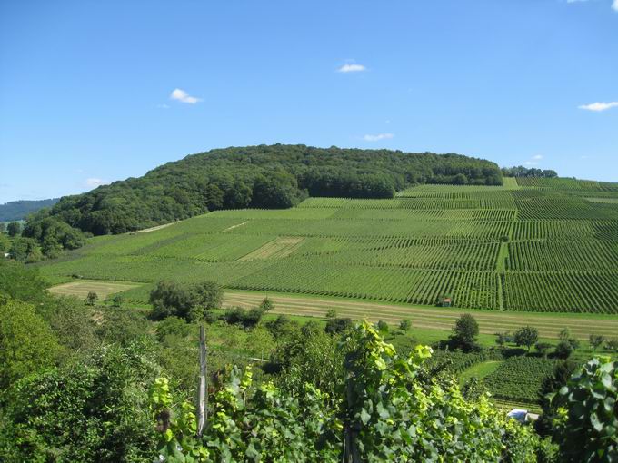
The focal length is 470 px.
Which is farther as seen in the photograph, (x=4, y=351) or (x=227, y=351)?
(x=227, y=351)

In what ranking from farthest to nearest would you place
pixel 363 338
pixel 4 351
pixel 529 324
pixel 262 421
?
pixel 529 324 → pixel 4 351 → pixel 262 421 → pixel 363 338

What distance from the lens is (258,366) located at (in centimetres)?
3562

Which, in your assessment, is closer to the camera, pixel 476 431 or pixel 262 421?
pixel 262 421

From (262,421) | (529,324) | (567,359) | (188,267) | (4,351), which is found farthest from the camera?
(188,267)

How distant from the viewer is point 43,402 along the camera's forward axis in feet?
39.2

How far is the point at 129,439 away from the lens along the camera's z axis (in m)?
11.1

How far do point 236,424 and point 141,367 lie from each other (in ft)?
20.4

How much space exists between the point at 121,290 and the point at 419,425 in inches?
2471

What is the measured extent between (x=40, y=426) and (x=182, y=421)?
24.3ft

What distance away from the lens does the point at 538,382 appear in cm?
3519

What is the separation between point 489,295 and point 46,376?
5263cm

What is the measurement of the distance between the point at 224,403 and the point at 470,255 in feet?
235

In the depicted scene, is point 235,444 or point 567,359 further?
point 567,359

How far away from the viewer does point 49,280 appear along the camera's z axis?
68438 millimetres

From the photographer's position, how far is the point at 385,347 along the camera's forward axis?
610 cm

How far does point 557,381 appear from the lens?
93.9 feet

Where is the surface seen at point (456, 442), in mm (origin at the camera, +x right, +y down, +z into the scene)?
(2610, 3734, 8367)

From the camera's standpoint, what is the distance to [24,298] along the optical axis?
32625 mm

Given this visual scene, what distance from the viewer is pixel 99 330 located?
112 feet

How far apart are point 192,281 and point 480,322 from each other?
37219 millimetres

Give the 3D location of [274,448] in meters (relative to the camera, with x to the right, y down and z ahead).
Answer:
(-0.56, 3.57, 7.80)

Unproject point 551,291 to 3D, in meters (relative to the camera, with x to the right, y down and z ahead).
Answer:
(28.72, 7.17, 56.16)
